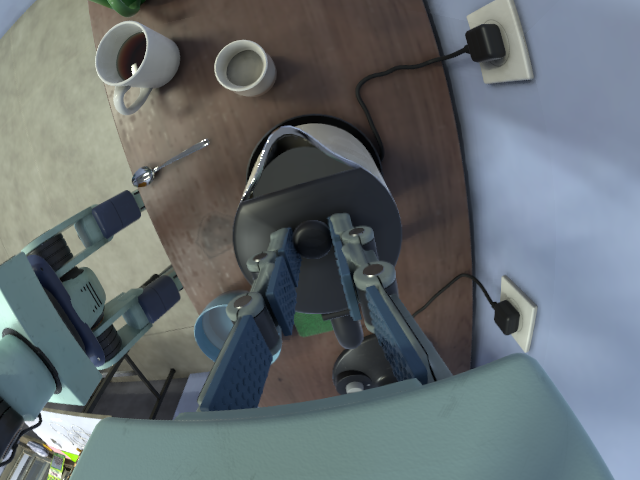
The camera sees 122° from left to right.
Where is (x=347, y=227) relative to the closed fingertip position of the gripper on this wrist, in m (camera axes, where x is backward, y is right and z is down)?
(0.011, 0.018, -0.014)

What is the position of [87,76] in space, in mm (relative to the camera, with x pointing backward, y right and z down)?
(-994, -1130, -794)

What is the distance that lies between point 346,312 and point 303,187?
10.1cm

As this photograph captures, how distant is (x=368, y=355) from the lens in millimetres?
501

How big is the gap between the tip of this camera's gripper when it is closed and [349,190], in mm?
46

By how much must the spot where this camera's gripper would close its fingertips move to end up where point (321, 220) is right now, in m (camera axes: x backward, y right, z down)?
(-0.019, 0.004, -0.020)

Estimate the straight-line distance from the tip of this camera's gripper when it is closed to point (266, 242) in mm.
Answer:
41

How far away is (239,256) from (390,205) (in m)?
0.108

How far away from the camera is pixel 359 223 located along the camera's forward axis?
0.627 feet

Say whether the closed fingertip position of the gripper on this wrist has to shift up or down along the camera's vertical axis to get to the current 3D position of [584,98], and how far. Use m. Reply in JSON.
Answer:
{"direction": "up", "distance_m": 0.116}

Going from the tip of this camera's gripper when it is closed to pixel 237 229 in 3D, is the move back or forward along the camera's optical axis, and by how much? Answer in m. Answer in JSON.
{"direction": "forward", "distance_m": 0.024}

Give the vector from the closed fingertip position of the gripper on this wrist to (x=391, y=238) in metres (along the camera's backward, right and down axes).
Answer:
(-0.029, 0.051, -0.009)

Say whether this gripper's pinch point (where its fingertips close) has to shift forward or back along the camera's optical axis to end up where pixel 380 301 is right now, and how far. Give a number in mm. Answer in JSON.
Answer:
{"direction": "back", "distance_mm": 76}

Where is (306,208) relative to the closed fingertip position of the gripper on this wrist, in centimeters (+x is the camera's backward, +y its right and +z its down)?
(-1.7, -0.5, -2.7)

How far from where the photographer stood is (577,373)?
0.216 metres

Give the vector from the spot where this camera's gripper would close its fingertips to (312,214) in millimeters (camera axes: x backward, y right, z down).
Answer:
(-18, -2, -24)

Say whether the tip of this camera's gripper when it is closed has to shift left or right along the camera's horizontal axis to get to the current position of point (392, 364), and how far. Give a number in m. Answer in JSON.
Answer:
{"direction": "right", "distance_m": 0.026}

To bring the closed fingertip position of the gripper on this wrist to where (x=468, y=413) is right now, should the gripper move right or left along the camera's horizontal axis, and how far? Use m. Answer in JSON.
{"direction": "right", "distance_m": 0.024}

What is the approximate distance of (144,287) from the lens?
715 millimetres

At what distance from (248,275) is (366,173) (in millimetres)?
107
